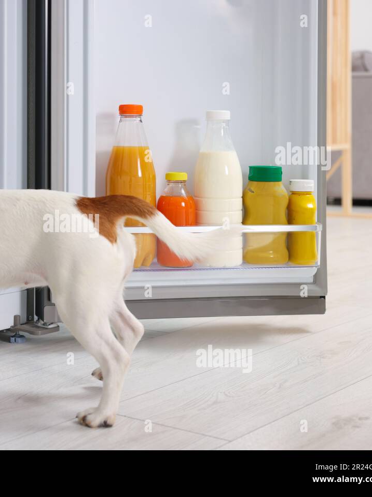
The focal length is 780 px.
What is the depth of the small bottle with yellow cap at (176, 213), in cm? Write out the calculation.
Opposite edges: (176, 171), (176, 267)
Physical size ~ 20.7 cm
Size in pixels = 267 - 171 = 96 px
Depth = focal length * physical size / size in pixels = 780 * 20.7 / 96 = 168.2 cm
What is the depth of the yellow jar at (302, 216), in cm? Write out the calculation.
Opposite edges: (303, 179), (302, 265)
Physical size ~ 19.0 cm
Size in pixels = sqrt((303 - 302)**2 + (265 - 179)**2) = 86 px
Depth = focal length * physical size / size in pixels = 780 * 19.0 / 86 = 172.3 cm
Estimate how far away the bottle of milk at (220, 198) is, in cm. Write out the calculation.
Opposite edges: (218, 110), (217, 267)
Physical size ~ 34.1 cm
Size in pixels = sqrt((218 - 217)**2 + (267 - 110)**2) = 157 px
Depth = focal length * physical size / size in pixels = 780 * 34.1 / 157 = 169.4 cm
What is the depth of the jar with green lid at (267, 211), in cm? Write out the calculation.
Opposite edges: (265, 165), (265, 265)
Physical size ~ 22.0 cm
Size in pixels = 265 - 165 = 100 px
Depth = focal length * physical size / size in pixels = 780 * 22.0 / 100 = 171.6 cm
